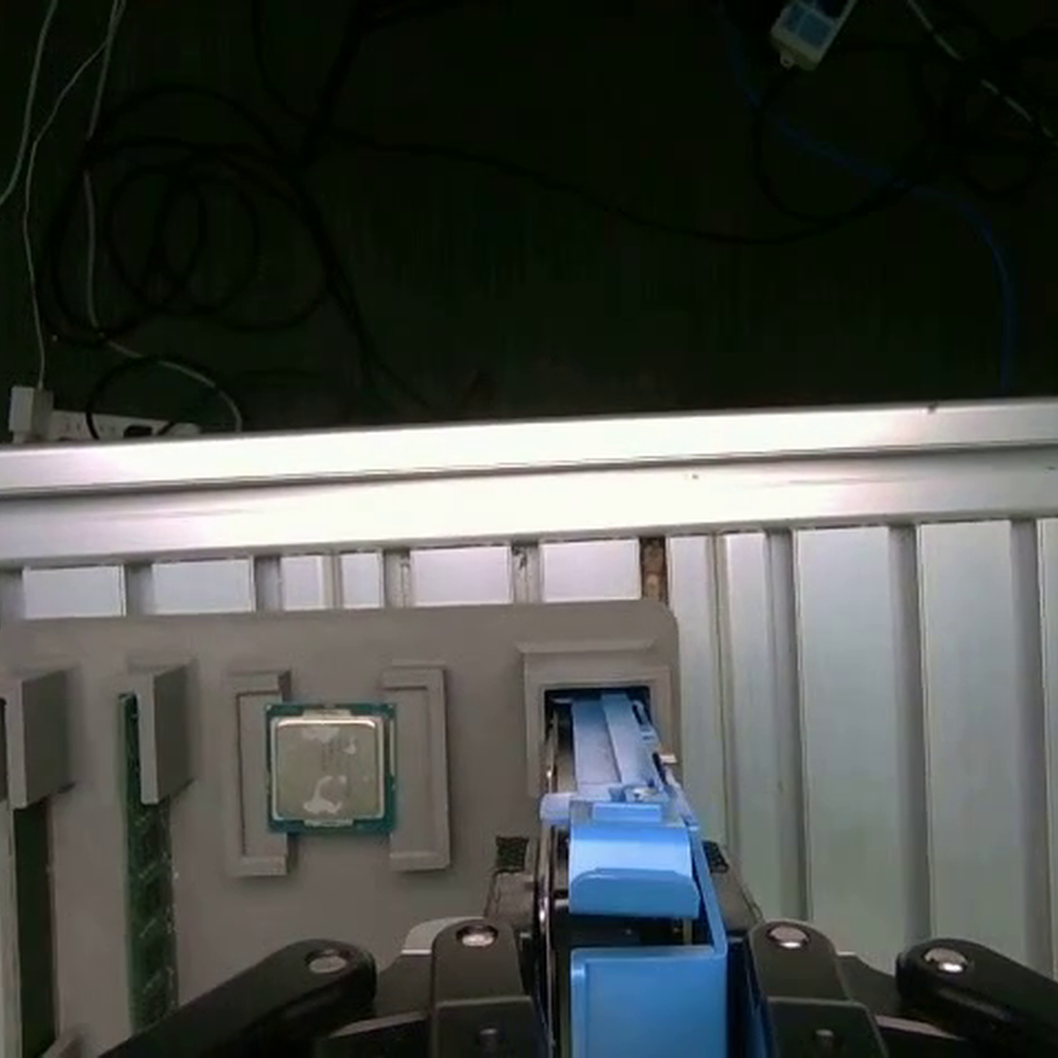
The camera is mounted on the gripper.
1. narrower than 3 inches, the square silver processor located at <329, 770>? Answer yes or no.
yes
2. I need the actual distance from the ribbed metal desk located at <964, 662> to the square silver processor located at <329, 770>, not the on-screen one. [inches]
About 7.8 inches, straight-line.
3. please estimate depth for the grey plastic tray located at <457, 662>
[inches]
Its depth is about 10.3 inches.
